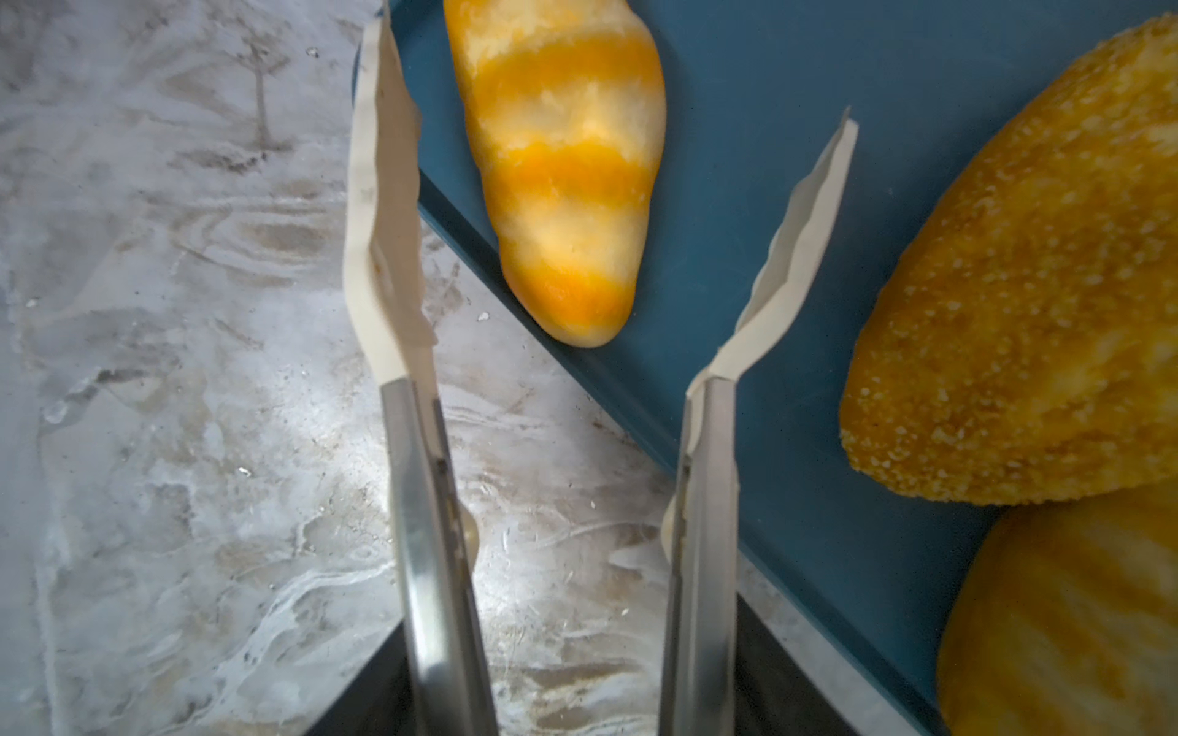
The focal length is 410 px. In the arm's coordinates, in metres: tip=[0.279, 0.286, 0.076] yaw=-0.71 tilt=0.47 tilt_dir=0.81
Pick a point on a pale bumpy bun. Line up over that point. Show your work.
Pale bumpy bun: pixel (1012, 394)
Spot straight below the gripper: (571, 509)
Error right in the image ≈ 0.116 m
Error up in the image ≈ 0.043 m
Image right, in the arm's axes = (cos(yaw), sin(yaw)) = (cos(-0.71), sin(-0.71)) = (0.758, -0.652)
Image up, in the arm's axes = (-sin(yaw), cos(yaw)) = (0.652, 0.758)
Move = error right · image right + error up · image up = 0.116 · (0.758, -0.652) + 0.043 · (0.652, 0.758) = (0.116, -0.043) m
New position = tip + move = (0.279, 0.286) + (0.116, -0.043) = (0.395, 0.243) m
Distance to move = √(0.116² + (-0.043)²) = 0.124 m
Lined up already (within 0.02 m)? 0.124 ≥ 0.02, so no
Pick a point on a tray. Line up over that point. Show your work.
Tray: pixel (934, 67)
Spot straight below the gripper: (571, 509)
Error right in the image ≈ 0.130 m
Error up in the image ≈ 0.149 m
Image right, in the arm's axes = (cos(yaw), sin(yaw)) = (cos(-0.71), sin(-0.71)) = (0.758, -0.652)
Image up, in the arm's axes = (-sin(yaw), cos(yaw)) = (0.652, 0.758)
Move = error right · image right + error up · image up = 0.130 · (0.758, -0.652) + 0.149 · (0.652, 0.758) = (0.196, 0.028) m
New position = tip + move = (0.279, 0.286) + (0.196, 0.028) = (0.475, 0.314) m
Distance to move = √(0.196² + 0.028²) = 0.198 m
Lined up already (within 0.02 m)? 0.198 ≥ 0.02, so no
